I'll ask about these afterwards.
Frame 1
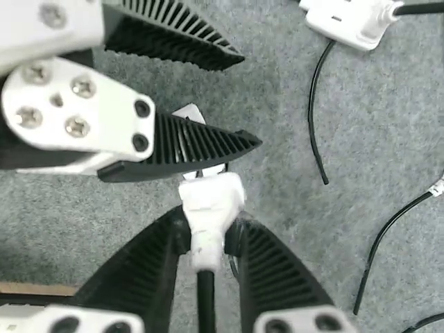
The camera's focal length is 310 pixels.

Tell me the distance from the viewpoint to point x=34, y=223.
8.7 inches
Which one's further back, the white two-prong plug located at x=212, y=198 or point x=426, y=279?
Point x=426, y=279
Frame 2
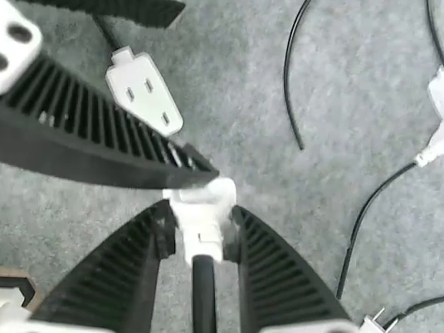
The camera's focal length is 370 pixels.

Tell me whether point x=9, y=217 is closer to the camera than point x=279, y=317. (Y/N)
N
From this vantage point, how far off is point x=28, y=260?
9.7 inches
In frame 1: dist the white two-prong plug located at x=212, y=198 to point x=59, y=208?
6.0 inches
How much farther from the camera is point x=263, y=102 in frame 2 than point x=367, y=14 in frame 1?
1.8 inches
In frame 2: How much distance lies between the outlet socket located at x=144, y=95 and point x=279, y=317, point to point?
7.0 inches
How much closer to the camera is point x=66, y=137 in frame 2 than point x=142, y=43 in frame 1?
1.6 inches
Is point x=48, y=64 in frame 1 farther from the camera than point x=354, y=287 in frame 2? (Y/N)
N
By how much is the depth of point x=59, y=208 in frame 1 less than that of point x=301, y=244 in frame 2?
2.7 inches
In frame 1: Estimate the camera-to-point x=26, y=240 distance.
8.7 inches
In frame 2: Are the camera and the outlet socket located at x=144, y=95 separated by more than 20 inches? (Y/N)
N
